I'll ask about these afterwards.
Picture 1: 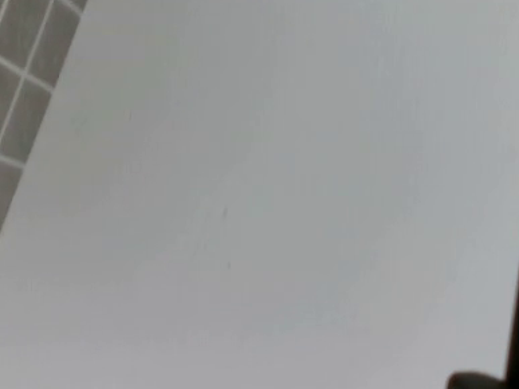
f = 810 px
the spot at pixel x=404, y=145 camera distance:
55cm.
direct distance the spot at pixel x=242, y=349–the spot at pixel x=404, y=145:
17cm.
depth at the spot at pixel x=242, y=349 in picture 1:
55cm.
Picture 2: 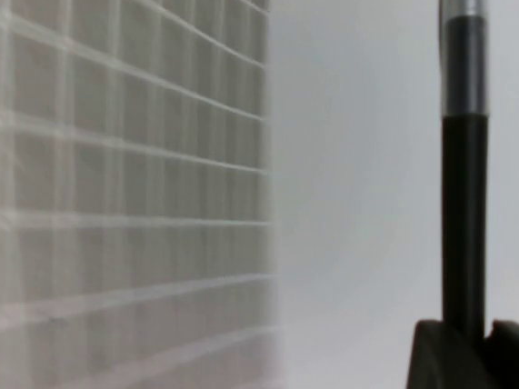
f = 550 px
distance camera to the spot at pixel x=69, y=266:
30cm.
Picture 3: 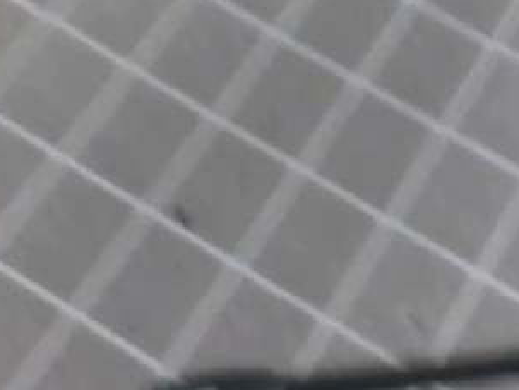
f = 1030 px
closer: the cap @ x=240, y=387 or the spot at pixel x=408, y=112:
The cap @ x=240, y=387.
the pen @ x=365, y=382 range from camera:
35cm.
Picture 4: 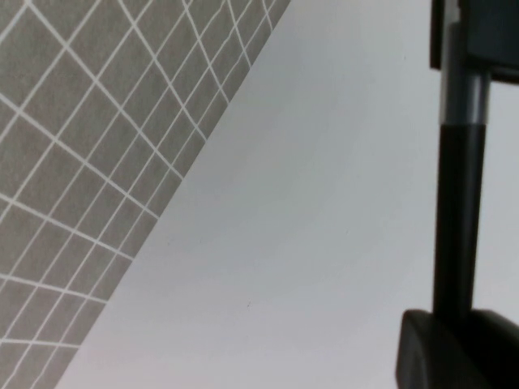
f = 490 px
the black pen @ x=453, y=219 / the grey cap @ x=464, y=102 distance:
2cm.
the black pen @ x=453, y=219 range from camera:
10cm.
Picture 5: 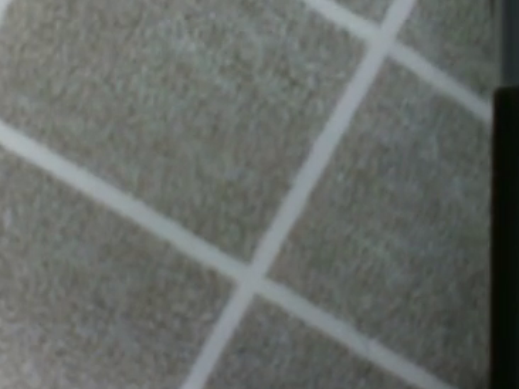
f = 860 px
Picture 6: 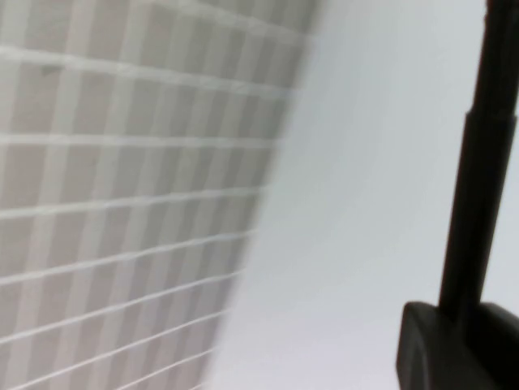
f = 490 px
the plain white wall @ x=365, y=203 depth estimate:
42cm.
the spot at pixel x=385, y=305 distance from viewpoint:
42cm.
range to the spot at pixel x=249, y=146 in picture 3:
39cm.
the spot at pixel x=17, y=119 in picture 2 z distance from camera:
28cm.
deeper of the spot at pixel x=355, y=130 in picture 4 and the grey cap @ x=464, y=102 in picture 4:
The spot at pixel x=355, y=130 in picture 4.
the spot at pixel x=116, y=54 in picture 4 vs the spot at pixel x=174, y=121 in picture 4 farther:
The spot at pixel x=174, y=121 in picture 4.
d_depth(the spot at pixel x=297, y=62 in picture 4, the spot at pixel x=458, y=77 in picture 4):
49cm.
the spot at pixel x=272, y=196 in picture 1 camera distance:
56cm.
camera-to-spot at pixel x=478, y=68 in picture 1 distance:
55cm.
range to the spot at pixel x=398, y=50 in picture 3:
43cm.
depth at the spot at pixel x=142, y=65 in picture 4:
40cm.
